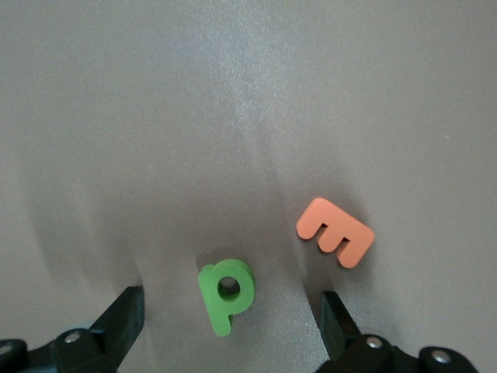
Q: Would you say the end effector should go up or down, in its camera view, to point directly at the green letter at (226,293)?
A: Up.
